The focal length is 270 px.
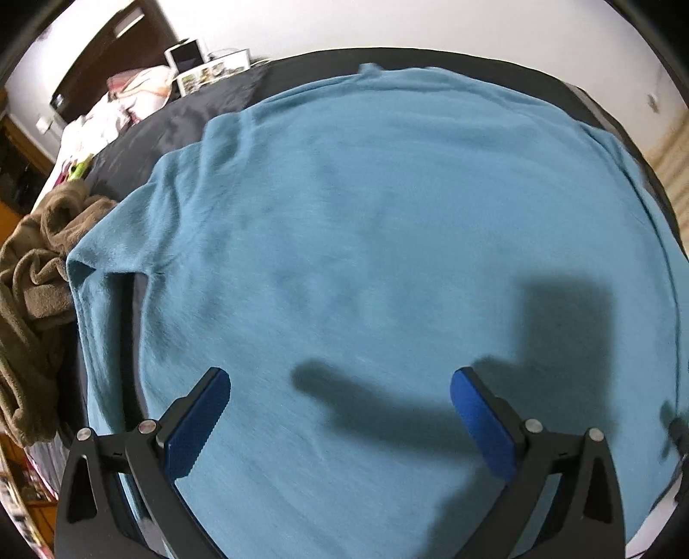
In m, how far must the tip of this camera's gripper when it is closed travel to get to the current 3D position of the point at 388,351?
0.048

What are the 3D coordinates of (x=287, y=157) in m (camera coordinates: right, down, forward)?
(-0.052, -0.135, 0.234)

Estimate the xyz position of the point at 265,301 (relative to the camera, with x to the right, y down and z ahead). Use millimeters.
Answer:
(-54, 5, 187)

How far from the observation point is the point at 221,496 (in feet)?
0.477

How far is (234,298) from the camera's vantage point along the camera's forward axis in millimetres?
191

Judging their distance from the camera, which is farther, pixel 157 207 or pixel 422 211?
pixel 157 207

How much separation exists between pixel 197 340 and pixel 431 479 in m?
0.196

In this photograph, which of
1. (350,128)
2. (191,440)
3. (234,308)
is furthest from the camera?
(350,128)

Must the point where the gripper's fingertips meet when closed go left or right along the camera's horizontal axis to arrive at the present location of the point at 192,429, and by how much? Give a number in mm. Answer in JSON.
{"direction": "left", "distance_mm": 54}

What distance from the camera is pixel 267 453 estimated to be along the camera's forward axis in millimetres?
156

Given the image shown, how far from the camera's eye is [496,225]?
0.179 meters

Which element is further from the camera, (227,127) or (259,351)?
(227,127)

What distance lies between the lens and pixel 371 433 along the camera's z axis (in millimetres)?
152

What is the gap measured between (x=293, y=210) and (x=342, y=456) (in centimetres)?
18.5

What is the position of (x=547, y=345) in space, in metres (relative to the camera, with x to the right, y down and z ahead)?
(0.151, 0.038, 0.148)

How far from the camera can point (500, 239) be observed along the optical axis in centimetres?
17.6

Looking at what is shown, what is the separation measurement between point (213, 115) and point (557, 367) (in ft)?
1.741

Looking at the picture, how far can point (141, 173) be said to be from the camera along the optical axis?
11.78 inches

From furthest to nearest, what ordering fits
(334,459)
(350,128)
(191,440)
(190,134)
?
1. (190,134)
2. (350,128)
3. (334,459)
4. (191,440)

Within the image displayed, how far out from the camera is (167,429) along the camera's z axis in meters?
0.065

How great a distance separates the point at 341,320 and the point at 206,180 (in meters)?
0.213

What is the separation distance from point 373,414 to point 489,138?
0.273 meters

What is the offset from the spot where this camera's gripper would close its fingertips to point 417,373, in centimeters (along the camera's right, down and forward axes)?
(5.0, 1.6, 2.9)

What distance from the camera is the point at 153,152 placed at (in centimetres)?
31.7

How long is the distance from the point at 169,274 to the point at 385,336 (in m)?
0.199

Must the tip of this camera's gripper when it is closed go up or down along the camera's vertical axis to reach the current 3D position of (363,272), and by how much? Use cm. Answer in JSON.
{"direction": "up", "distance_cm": 5.0}

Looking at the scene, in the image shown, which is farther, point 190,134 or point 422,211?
point 190,134
